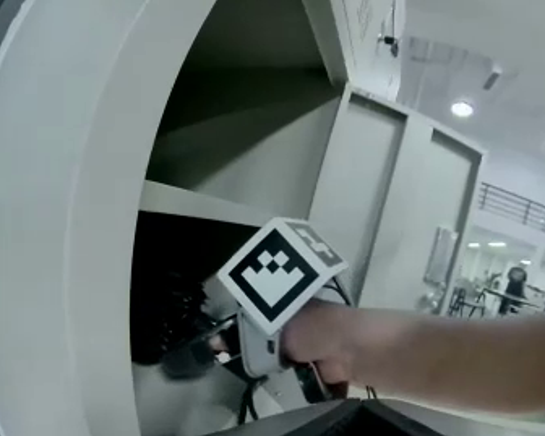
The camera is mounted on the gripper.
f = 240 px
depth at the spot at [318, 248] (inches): 7.6
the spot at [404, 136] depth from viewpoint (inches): 13.0
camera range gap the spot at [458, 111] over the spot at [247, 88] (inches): 166.7
